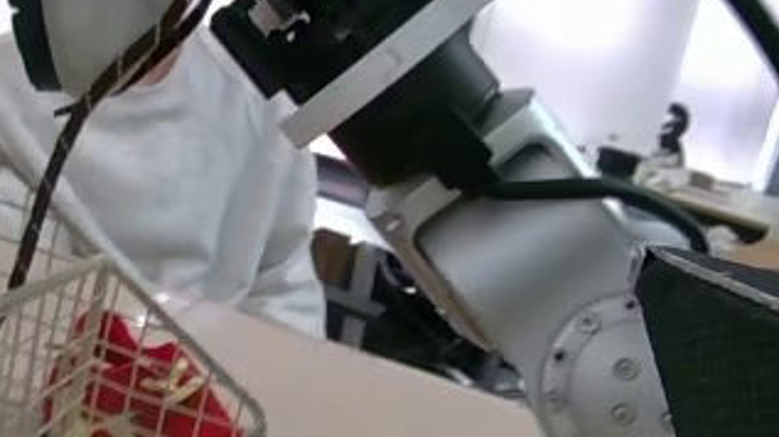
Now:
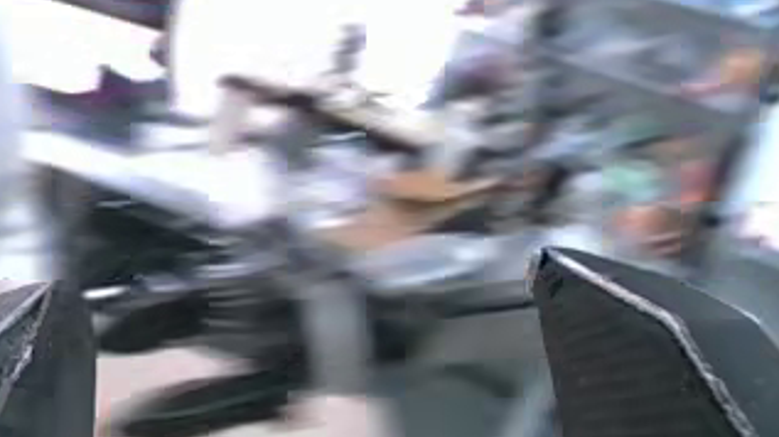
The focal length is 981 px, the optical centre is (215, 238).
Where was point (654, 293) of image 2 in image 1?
on the gripper
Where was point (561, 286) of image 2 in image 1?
on the gripper
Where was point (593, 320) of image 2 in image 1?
on the gripper
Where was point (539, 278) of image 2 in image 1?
on the gripper
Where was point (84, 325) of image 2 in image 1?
on the gripper
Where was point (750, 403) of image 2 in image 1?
on the gripper
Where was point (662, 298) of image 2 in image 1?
on the gripper
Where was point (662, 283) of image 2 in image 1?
on the gripper
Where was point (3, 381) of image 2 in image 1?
on the gripper
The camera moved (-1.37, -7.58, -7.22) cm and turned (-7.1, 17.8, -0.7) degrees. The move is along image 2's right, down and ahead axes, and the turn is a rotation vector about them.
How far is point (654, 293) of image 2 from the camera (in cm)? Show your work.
In image 1: it moves with the camera, so can't triangulate
Estimated depth ~ 8.1 cm
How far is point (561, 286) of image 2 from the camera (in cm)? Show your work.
In image 1: it moves with the camera, so can't triangulate
Estimated depth ~ 9.7 cm
